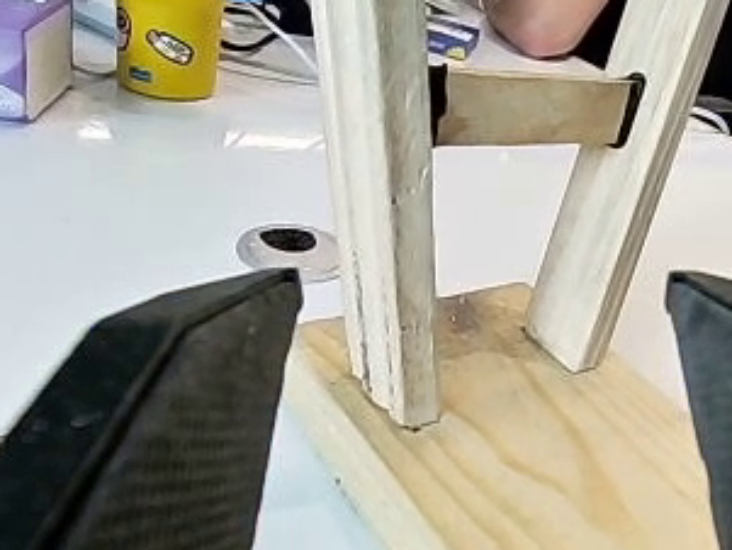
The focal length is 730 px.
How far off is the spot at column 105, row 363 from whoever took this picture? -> around 0.073 metres
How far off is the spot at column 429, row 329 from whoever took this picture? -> around 0.236 metres
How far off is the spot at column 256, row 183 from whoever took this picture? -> around 0.467 metres
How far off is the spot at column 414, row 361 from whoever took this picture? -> around 0.240 metres
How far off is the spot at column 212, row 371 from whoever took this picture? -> around 0.078 metres
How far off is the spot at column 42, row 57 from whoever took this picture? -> around 0.490 metres
